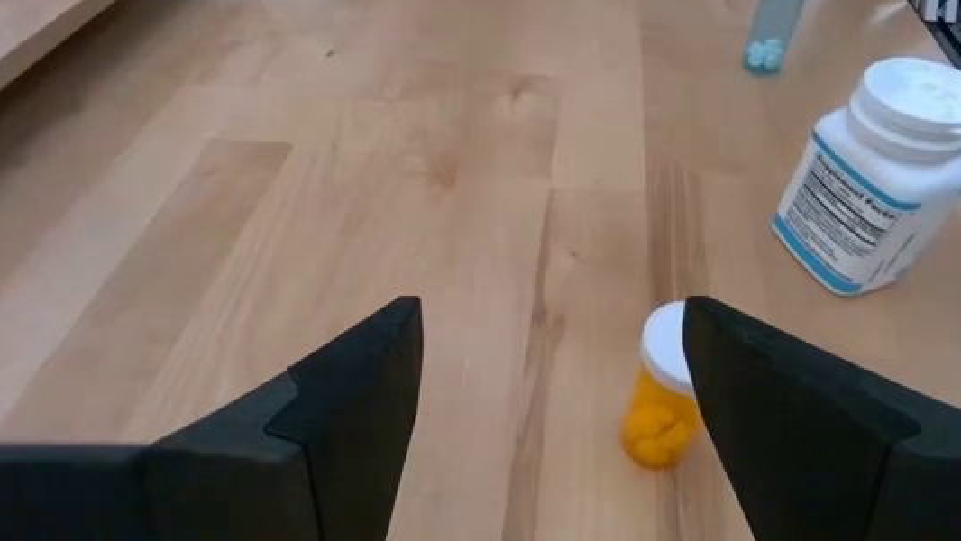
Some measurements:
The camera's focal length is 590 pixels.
If I tell someone standing where the camera is to look right of the small orange bottle at [658, 397] to find the white bottle at [878, 175], is that correct advice?
A. no
B. yes
Answer: B
With pixel rows counted downward from the top edge, which has the larger row number, the small orange bottle at [658, 397] or the white bottle at [878, 175]?
A. the white bottle
B. the small orange bottle
Answer: B
Starting from the centre of the picture, which direction leads toward the small orange bottle at [658, 397], left or right?
A. right
B. left
Answer: A
Treating the image as a 2D array with row 0 at the bottom, is the white bottle at [878, 175] in a lower-numbered row than the small orange bottle at [658, 397]?
A. no
B. yes
Answer: A
